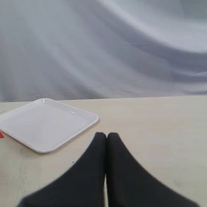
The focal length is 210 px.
Which of the surface at (200, 74) and the surface at (15, 154) is at the front, depth-wise?
=> The surface at (15, 154)
Find which of the surface at (69, 48) and the tray seen at (46, 123) lies farther from the camera.
=> The surface at (69, 48)
Depth reading at the surface at (77, 16)?
=> 112 centimetres
what depth is the surface at (198, 45) at
=> 117 centimetres
At what distance from the camera does the surface at (121, 141) appear?
=> 11 centimetres
What distance is the surface at (121, 139) from the camera at?
=> 51 centimetres
